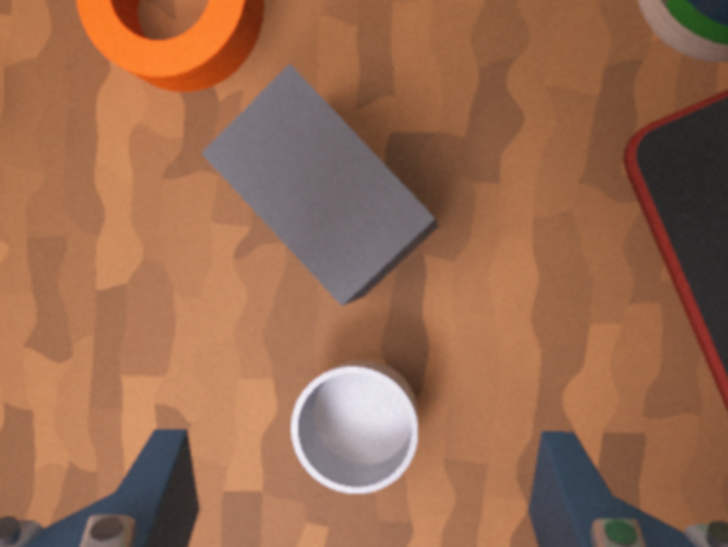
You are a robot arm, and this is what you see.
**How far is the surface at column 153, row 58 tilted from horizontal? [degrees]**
0

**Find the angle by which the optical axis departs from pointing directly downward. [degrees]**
8

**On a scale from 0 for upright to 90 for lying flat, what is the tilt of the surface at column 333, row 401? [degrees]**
90

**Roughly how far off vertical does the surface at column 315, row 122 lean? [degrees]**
90

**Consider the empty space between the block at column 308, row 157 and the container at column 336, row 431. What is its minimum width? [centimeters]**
1.9

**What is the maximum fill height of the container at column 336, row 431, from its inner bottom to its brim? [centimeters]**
1.9

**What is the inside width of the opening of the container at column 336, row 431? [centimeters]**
3.4

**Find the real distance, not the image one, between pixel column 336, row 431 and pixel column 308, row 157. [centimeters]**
8.9

